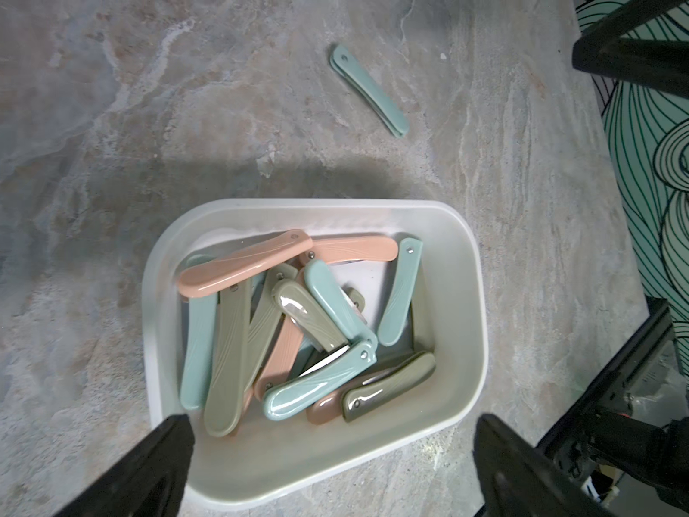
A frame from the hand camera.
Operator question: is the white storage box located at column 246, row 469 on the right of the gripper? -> no
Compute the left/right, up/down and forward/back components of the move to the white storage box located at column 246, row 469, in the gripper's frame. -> 51 millimetres to the left / 99 millimetres down / 44 millimetres forward
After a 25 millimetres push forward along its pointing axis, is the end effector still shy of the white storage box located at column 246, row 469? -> yes
